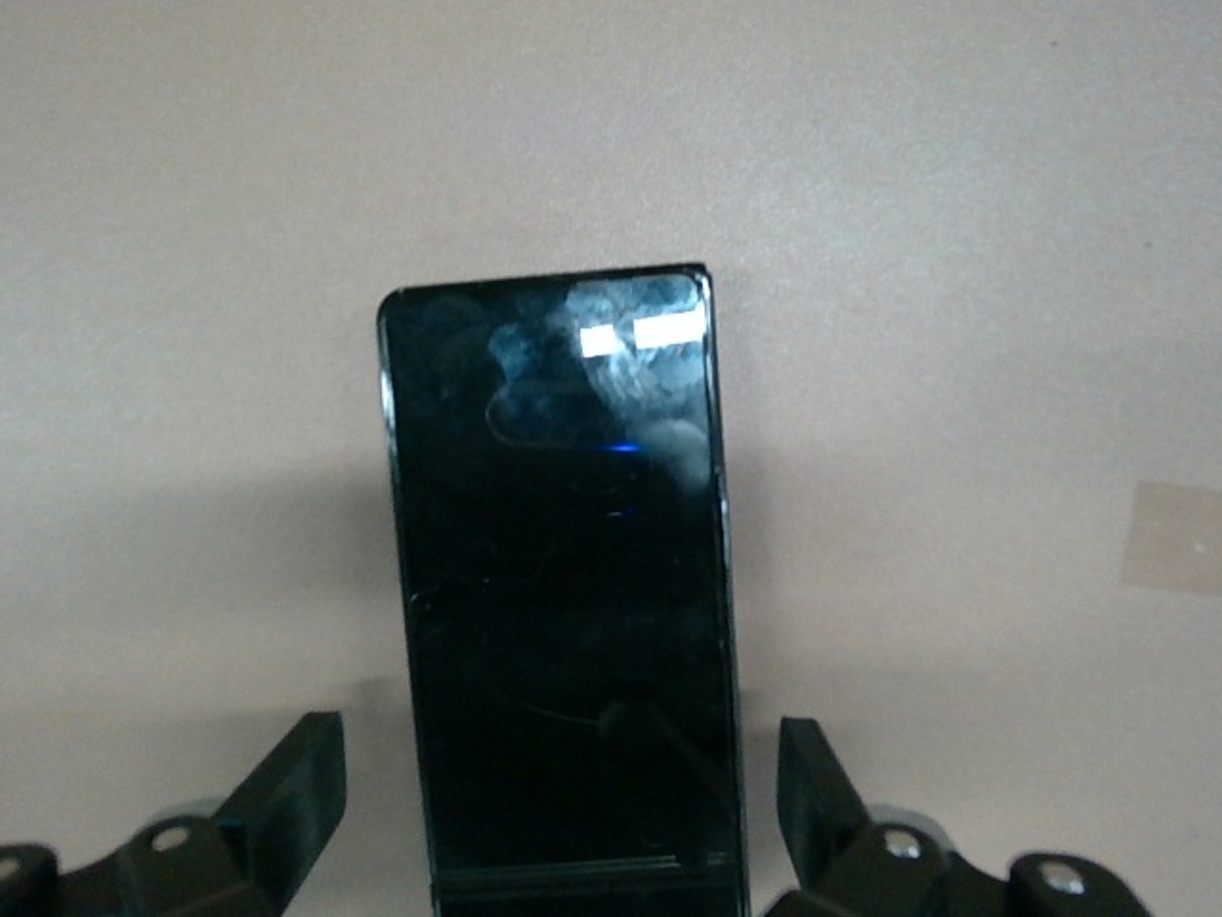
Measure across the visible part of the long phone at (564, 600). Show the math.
True span ≈ 6.7 cm
Endpoints: (405, 611), (727, 589)
Apparent span = √((727 − 405)² + (611 − 589)²) = 323 px
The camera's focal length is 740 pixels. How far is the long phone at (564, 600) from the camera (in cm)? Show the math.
Depth = focal length × true span ÷ apparent span = 740 × 6.7 ÷ 323 = 15.3 cm
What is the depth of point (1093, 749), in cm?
17.3
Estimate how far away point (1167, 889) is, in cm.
17.6
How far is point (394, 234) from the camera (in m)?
0.166
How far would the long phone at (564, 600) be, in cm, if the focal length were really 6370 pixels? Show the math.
Depth = focal length × true span ÷ apparent span = 6370 × 6.7 ÷ 323 = 132.1 cm
